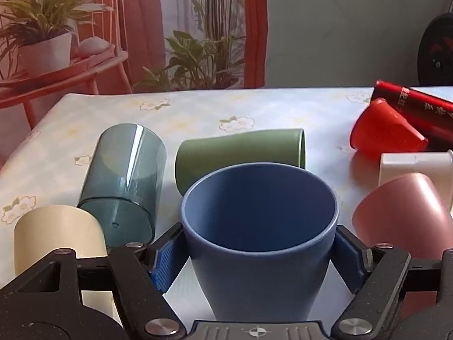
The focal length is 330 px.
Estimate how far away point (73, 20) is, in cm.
64.8
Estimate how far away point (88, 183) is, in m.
0.226
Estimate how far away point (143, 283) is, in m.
0.077
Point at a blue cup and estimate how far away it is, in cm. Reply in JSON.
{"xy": [260, 234], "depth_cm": 15.8}
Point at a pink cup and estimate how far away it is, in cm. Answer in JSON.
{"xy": [407, 220], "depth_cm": 19.4}
